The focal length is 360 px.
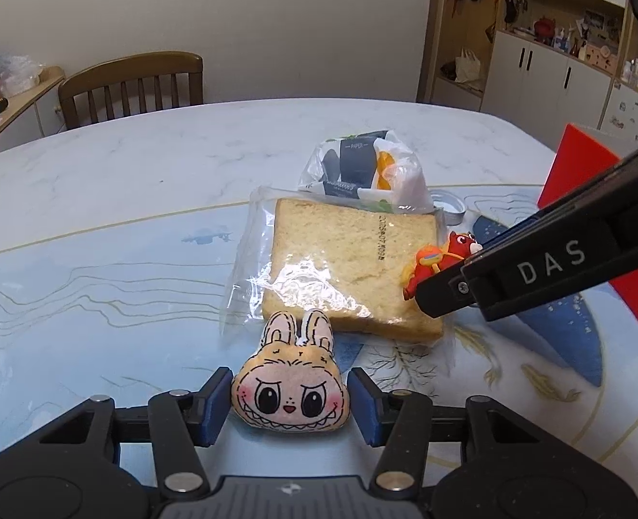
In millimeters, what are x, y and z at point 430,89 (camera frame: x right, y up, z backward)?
(1001, 1508, -2851)

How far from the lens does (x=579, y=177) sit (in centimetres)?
29.2

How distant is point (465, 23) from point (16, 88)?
2985 mm

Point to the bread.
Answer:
[352, 262]

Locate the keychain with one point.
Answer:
(436, 262)

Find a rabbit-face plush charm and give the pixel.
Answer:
(291, 386)

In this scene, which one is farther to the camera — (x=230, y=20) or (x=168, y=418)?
(x=230, y=20)

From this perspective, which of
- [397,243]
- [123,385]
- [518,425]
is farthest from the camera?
[397,243]

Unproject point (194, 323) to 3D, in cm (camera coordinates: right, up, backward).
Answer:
(-7.3, -3.7, -20.0)

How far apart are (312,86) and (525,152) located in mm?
875

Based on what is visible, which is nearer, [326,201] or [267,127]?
[326,201]

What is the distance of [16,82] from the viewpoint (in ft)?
2.153

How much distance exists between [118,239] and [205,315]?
113mm

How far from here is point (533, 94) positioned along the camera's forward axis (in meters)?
1.866

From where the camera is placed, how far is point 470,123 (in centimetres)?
55.8

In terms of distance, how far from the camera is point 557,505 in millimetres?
41

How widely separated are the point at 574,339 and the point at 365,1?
1.247 metres

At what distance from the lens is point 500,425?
0.079 m

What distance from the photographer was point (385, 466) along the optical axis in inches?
2.46

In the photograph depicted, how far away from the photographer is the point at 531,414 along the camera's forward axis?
0.552 feet
